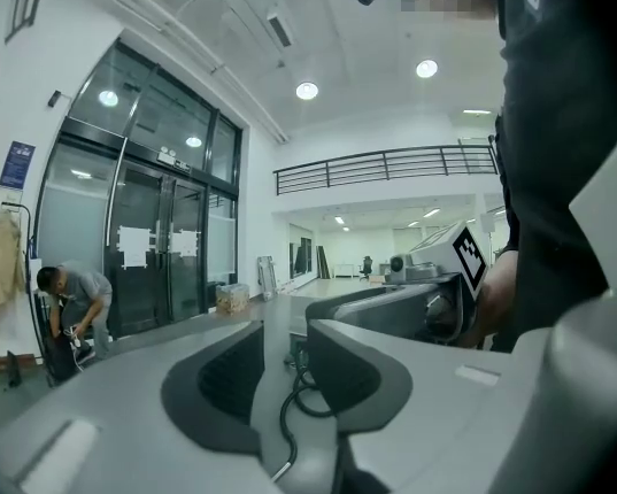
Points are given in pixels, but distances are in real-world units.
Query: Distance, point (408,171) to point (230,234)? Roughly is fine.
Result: Approx. 445 centimeters.
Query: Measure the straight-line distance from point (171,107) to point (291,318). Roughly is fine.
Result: Approx. 439 centimeters.
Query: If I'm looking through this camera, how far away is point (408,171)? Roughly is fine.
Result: Approx. 375 centimeters.
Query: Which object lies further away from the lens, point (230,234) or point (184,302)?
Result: Point (230,234).
